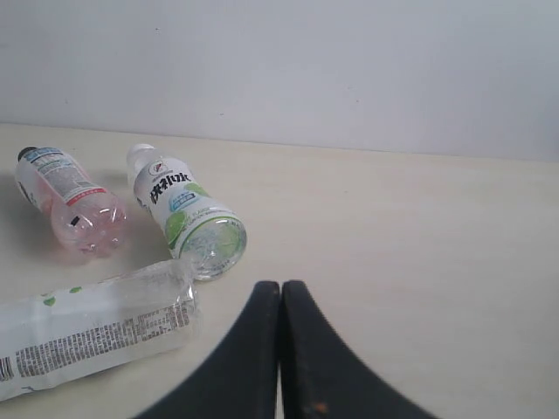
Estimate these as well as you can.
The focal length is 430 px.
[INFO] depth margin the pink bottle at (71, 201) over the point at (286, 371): 291 millimeters.
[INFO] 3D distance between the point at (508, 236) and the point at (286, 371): 482 millimeters.
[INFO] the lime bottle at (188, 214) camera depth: 387 millimeters.
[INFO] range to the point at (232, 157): 634 millimeters.
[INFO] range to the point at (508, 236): 500 millimeters.
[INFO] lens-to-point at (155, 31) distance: 600 millimeters.
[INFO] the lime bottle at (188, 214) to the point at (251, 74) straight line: 307 millimeters.
